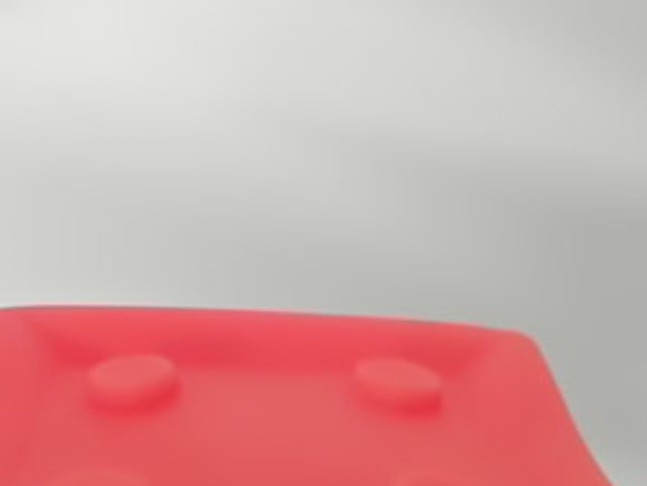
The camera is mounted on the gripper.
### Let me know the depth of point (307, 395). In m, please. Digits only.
0.082

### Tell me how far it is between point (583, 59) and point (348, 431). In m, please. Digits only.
0.174

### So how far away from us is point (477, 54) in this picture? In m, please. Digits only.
0.234

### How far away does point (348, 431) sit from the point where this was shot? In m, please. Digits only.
0.076

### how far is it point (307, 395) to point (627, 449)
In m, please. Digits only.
0.190

